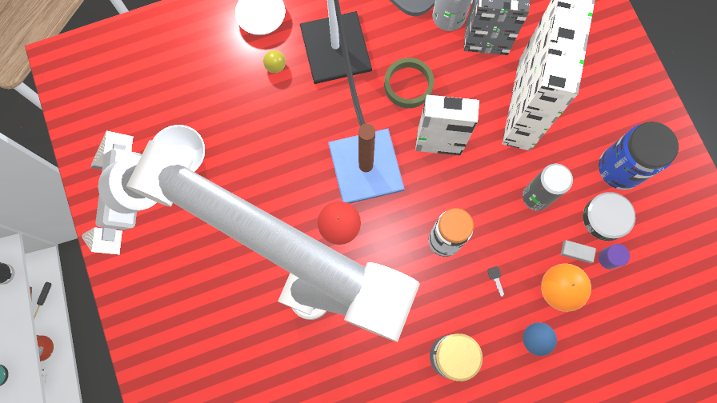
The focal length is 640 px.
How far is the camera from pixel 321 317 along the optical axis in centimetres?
114.5

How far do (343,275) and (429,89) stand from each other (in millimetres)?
692

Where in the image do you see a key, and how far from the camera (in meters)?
(495,277), 1.157 meters

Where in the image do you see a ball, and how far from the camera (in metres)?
[539,339], 1.080 metres

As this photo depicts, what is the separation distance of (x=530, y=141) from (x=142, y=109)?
0.735 m

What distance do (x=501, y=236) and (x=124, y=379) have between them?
2.349 feet

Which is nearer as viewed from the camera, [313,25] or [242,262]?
[242,262]

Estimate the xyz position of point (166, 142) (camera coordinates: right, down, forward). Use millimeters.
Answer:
(-361, -111, 1212)

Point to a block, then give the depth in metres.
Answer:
(578, 251), 1.154 metres

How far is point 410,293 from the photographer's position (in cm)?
58.9

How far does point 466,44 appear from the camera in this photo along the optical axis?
1.233m

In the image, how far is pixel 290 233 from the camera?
638 millimetres

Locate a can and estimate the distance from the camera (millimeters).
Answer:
(456, 357), 1022 millimeters

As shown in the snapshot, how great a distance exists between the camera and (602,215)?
115.0 centimetres

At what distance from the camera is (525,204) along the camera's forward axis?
3.891 ft

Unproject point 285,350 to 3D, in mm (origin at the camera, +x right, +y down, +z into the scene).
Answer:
(-129, 263, 1132)

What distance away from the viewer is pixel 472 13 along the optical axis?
117.7cm

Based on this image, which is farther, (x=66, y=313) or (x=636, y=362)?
(x=66, y=313)

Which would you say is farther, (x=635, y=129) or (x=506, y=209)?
(x=506, y=209)

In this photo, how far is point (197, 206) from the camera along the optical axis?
26.85 inches

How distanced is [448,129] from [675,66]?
1492 mm
